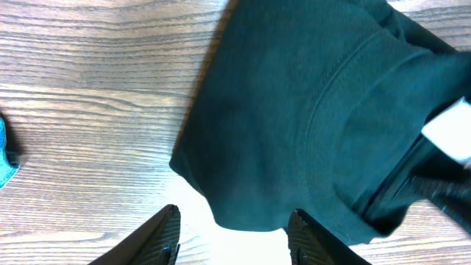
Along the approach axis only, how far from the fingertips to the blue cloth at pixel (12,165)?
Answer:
9.5 cm.
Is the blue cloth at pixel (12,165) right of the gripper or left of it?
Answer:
Left.
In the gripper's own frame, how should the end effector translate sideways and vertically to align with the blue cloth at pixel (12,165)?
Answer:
Left: 18.8 cm and down: 4.0 cm.
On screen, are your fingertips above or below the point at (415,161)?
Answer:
Below.
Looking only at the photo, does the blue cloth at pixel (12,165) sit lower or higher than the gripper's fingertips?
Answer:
Higher.
